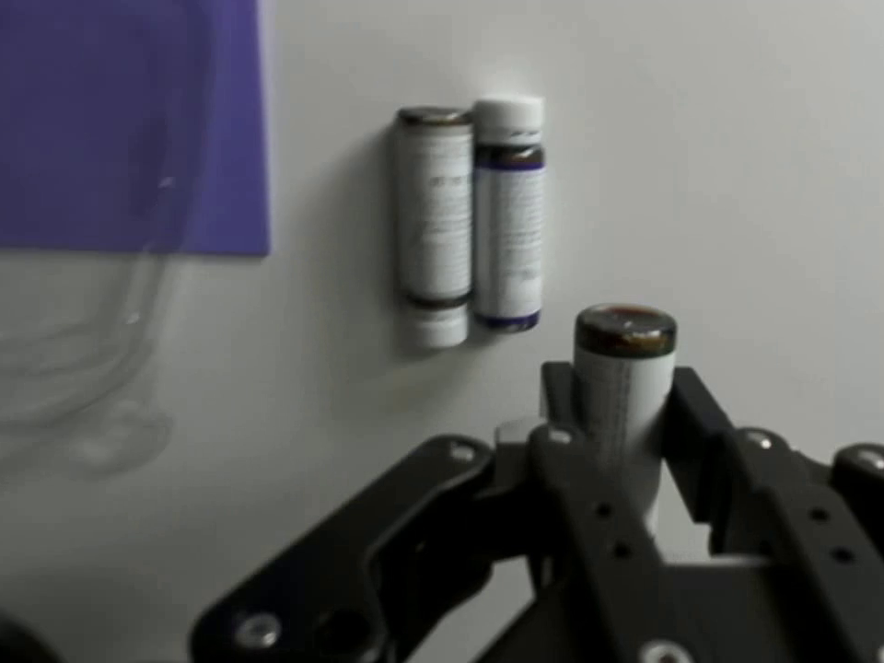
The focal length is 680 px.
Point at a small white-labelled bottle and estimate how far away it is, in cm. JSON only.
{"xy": [433, 176], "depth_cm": 20.8}
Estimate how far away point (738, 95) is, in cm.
24.0
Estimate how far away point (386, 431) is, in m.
0.267
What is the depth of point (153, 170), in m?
0.212
